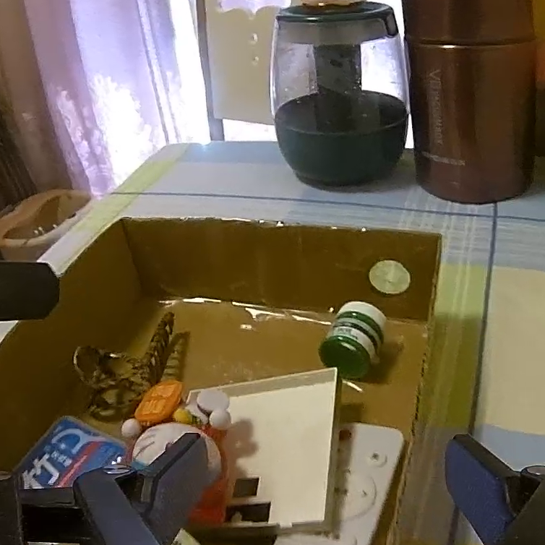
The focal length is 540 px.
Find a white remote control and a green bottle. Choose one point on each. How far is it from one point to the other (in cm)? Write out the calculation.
White remote control: at (336, 530), depth: about 21.4 cm
Green bottle: at (354, 339), depth: about 28.5 cm
Difference across the image: about 7.8 cm
Depth difference = 28.5 - 21.4 = 7.1 cm
Total distance = sqrt(difference across the image^2 + depth difference^2) = sqrt(7.8^2 + 7.1^2) = 10.5 cm
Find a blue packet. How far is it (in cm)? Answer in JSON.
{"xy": [69, 455], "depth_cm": 23.1}
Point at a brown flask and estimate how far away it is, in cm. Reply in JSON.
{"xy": [470, 89], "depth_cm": 39.3}
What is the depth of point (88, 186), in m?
1.80
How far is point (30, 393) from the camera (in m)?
0.27
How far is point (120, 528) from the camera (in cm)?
7.2
